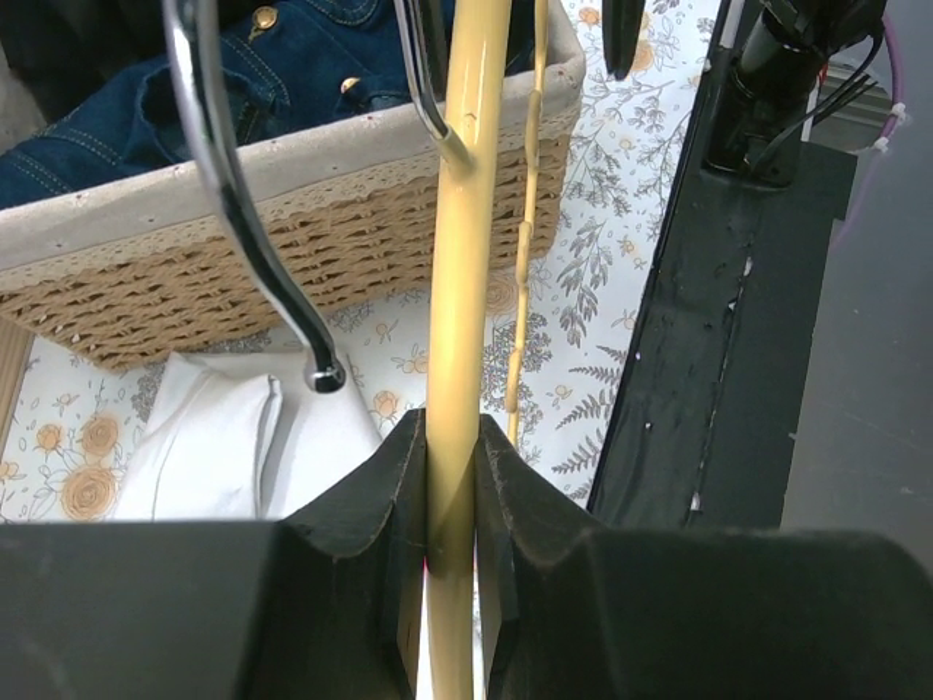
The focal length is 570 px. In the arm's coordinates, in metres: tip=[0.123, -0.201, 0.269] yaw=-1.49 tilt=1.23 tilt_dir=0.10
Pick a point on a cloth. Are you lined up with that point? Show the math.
Cloth: at (196, 467)
Spot straight below the gripper: (449, 424)
Gap right in the image ≈ -0.176 m
Gap up in the image ≈ 0.024 m, after correcting for the viewing angle (in raw pixels, the point is below the landing spot)
Image right, in the arm's axes = (cos(yaw), sin(yaw)) = (cos(-1.49), sin(-1.49)) = (0.081, -0.997)
Image up, in the arm's axes = (-sin(yaw), cos(yaw)) = (0.997, 0.081)
Move = gap right · image right + gap up · image up = -0.176 · (0.081, -0.997) + 0.024 · (0.997, 0.081) = (0.010, 0.177) m
Goal = tip + move = (0.123, -0.201) + (0.010, 0.177) = (0.133, -0.024) m
Length of the move = √(0.010² + 0.177²) = 0.177 m
Lined up (within 0.02 m)? 0.177 ≥ 0.02, so no
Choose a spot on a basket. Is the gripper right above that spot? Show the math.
Basket: at (121, 270)
Spot straight below the gripper: (449, 424)
Gap right in the image ≈ -0.194 m
Gap up in the image ≈ 0.120 m
Image right, in the arm's axes = (cos(yaw), sin(yaw)) = (cos(-1.49), sin(-1.49)) = (0.081, -0.997)
Image up, in the arm's axes = (-sin(yaw), cos(yaw)) = (0.997, 0.081)
Move = gap right · image right + gap up · image up = -0.194 · (0.081, -0.997) + 0.120 · (0.997, 0.081) = (0.104, 0.203) m
Goal = tip + move = (0.123, -0.201) + (0.104, 0.203) = (0.227, 0.002) m
Length of the move = √(0.104² + 0.203²) = 0.228 m
Lined up (within 0.02 m)? 0.228 ≥ 0.02, so no
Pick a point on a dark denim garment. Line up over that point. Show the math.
Dark denim garment: at (286, 73)
Spot straight below the gripper: (449, 424)
Gap right in the image ≈ -0.124 m
Gap up in the image ≈ 0.283 m
Image right, in the arm's axes = (cos(yaw), sin(yaw)) = (cos(-1.49), sin(-1.49)) = (0.081, -0.997)
Image up, in the arm's axes = (-sin(yaw), cos(yaw)) = (0.997, 0.081)
Move = gap right · image right + gap up · image up = -0.124 · (0.081, -0.997) + 0.283 · (0.997, 0.081) = (0.272, 0.147) m
Goal = tip + move = (0.123, -0.201) + (0.272, 0.147) = (0.395, -0.054) m
Length of the move = √(0.272² + 0.147²) = 0.309 m
Lined up to begin with (within 0.02 m)? 0.309 ≥ 0.02, so no
